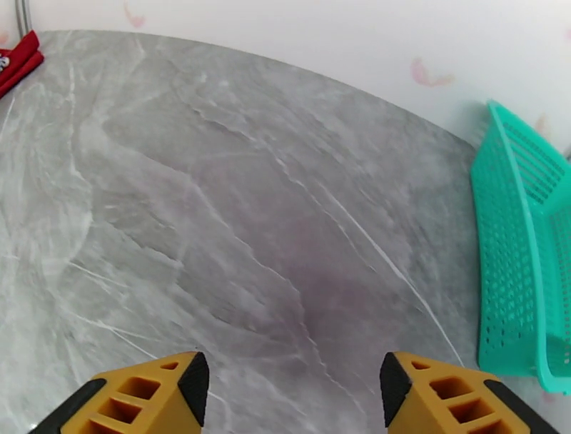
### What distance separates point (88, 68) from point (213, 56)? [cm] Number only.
20.1

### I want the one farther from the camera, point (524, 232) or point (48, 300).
point (524, 232)

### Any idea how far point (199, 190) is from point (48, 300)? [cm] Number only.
17.4

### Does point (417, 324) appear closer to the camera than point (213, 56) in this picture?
yes

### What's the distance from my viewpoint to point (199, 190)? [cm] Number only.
26.0

